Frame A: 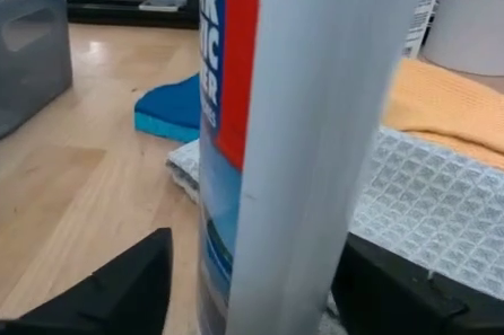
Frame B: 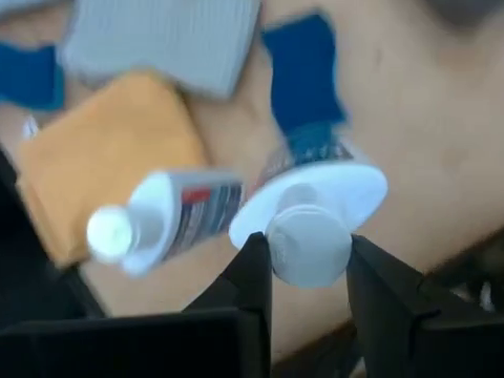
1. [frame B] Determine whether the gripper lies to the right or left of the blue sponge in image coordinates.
right
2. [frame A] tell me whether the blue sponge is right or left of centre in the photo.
left
